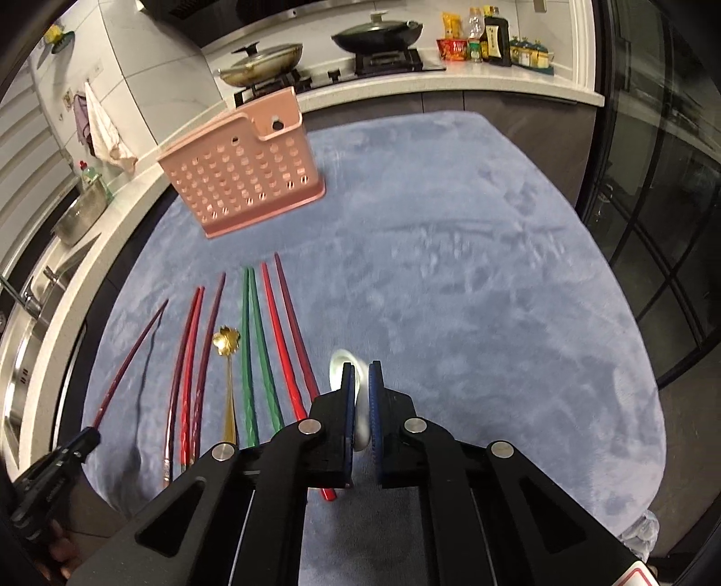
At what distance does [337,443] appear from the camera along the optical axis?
0.241 feet

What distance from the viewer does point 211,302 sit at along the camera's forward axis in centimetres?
27.9

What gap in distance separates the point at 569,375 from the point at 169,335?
15.46 inches

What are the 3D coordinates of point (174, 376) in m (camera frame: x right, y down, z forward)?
(-0.191, 0.074, 0.230)

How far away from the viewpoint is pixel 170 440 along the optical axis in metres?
0.19

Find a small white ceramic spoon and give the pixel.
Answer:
[338,360]

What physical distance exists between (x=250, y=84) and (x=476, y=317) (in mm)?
1034

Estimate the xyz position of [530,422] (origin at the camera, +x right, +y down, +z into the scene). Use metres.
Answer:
(0.113, 0.080, 0.152)

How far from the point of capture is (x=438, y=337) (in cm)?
20.4

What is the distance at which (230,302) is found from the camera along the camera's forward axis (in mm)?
272

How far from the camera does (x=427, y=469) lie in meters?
0.06

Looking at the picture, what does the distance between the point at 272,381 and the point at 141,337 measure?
22.5 cm

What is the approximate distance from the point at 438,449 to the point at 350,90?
77.6 cm

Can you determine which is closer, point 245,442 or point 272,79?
point 245,442

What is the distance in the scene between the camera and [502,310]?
0.669 ft

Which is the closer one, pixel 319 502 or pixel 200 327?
pixel 319 502

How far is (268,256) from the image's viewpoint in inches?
11.77

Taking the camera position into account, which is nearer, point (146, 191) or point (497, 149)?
point (497, 149)
